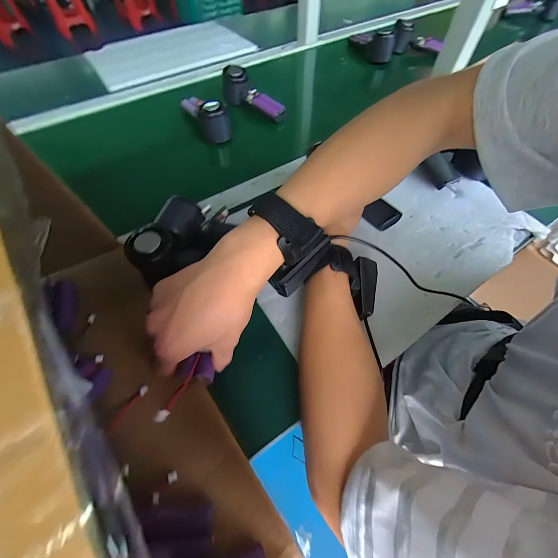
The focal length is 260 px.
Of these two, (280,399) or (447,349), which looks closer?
(280,399)

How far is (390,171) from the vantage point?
0.739 ft

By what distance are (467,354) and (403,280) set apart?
0.157 meters

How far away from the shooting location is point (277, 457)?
24.1 cm

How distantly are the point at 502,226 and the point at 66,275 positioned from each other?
23.30 inches

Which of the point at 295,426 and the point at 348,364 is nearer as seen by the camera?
the point at 348,364

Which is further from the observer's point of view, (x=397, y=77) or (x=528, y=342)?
(x=397, y=77)

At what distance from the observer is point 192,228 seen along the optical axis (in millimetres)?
331

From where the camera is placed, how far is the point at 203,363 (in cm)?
24.9

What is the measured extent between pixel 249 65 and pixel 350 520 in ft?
3.039

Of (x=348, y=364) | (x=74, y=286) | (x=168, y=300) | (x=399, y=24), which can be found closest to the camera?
(x=168, y=300)

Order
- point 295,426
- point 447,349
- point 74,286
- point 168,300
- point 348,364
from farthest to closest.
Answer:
point 447,349
point 74,286
point 295,426
point 348,364
point 168,300

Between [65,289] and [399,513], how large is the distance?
0.378 m

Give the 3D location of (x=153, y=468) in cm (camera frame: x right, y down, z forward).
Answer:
(-11.2, 16.9, 23.0)

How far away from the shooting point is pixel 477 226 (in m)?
0.368

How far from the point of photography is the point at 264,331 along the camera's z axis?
11.84 inches

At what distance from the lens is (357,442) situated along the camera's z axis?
0.634 feet

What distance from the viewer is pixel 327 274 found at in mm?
258

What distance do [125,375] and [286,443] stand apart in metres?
0.176

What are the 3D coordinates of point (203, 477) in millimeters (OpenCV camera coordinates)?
(-67, 176, 228)

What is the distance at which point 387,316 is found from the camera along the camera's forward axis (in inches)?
11.87

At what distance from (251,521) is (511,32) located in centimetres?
141.2

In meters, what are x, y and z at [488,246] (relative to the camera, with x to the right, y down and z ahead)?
(0.283, -0.044, 0.347)
